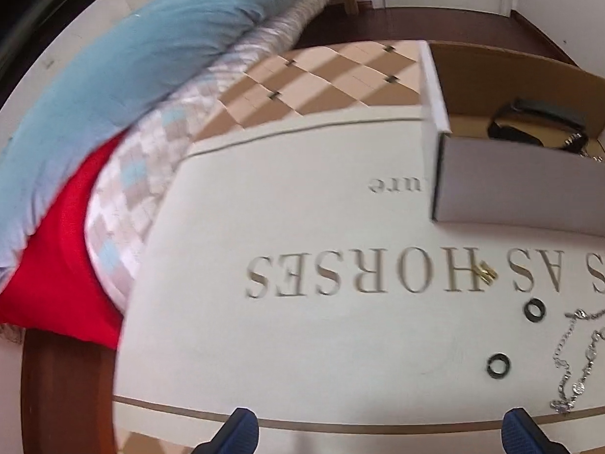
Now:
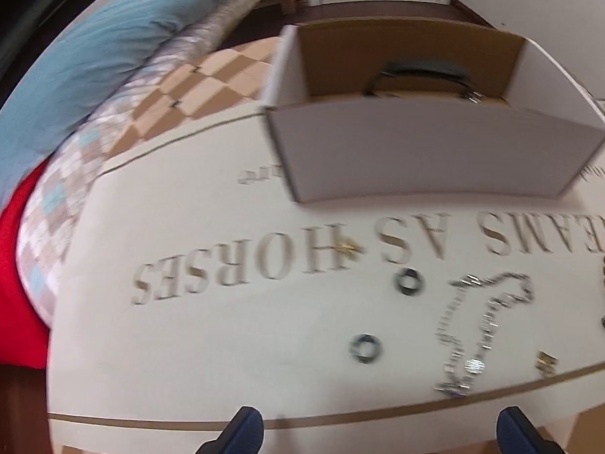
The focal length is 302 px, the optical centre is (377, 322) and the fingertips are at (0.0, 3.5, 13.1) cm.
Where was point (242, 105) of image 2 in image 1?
[356, 108]
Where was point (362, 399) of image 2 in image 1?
[491, 410]
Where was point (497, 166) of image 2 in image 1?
out of view
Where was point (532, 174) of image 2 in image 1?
out of view
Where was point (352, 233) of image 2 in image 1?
[486, 259]
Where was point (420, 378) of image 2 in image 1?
[539, 395]
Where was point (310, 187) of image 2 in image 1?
[454, 210]
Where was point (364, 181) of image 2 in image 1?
[501, 212]
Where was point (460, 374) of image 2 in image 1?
[568, 394]
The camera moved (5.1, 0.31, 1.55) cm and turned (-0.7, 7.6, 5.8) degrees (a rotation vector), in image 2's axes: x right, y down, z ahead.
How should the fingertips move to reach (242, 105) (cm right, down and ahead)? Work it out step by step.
Same point in image 1: (356, 108)
Lens distortion: too large to triangulate
Depth by eye: about 18.9 cm
Right of the camera: about -11.6 cm
Down from the camera: about -18.7 cm
Offset = (right, down, depth) - fingertips = (-11.6, -18.7, 18.9) - (0.0, 3.5, 13.1) = (-11.6, -22.2, 5.8) cm
Between the fingers? no
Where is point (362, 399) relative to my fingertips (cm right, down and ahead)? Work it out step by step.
Same point in image 1: (491, 410)
Lens distortion: too large to triangulate
Depth by eye: about 13.8 cm
Right of the camera = (x - centre x) * depth / focal length = (362 - 377) * 13.8 / 302 = -0.7 cm
Down from the camera = (y - centre y) * depth / focal length = (399 - 322) * 13.8 / 302 = 3.5 cm
Offset = (right, down, depth) - fingertips = (-0.7, 3.5, 13.8) - (0.0, 3.5, 13.1) = (-0.7, 0.0, 0.7) cm
Between the fingers? maybe
